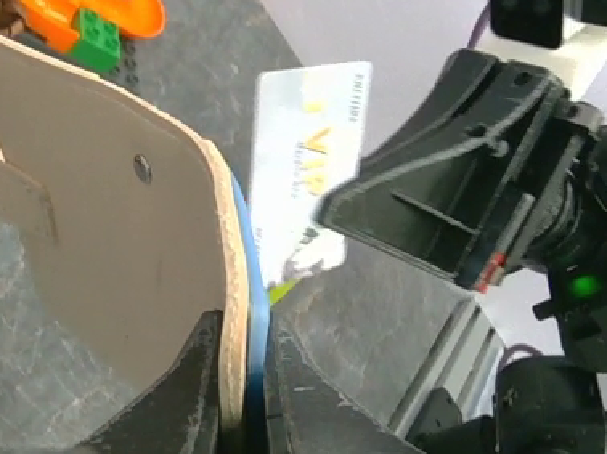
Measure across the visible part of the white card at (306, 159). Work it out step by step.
True size ≈ 8.3 cm
Endpoints: (295, 279), (315, 66)
Size in the image = √((315 - 295)² + (279 - 66)²) = 214 px
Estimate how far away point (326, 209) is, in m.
0.268
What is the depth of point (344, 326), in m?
0.574
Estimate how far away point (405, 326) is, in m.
0.657
